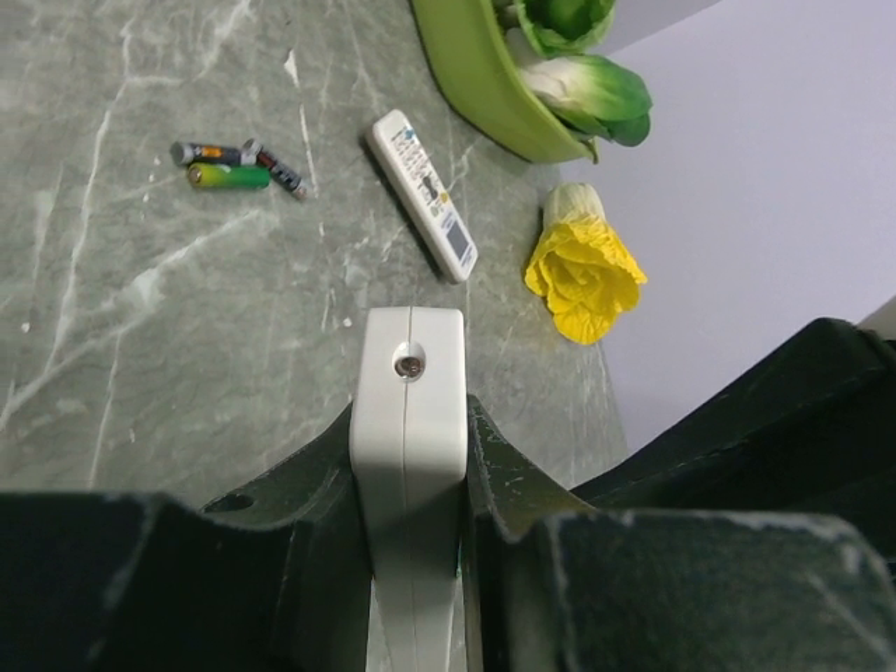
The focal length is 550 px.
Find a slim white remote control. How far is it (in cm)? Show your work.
Pixel: (394, 139)
Edges: (382, 119), (466, 277)
Size in pixels = √((466 − 382)² + (277 − 119)²) = 179 px
True size ≈ 12.8 cm
Depth = focal length × true size / size in pixels = 550 × 12.8 / 179 = 39.3 cm
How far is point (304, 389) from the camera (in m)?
0.279
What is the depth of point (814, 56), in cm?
74.3
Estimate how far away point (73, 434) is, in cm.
18.3
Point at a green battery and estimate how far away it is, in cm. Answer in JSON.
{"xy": [203, 175], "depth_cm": 24.5}
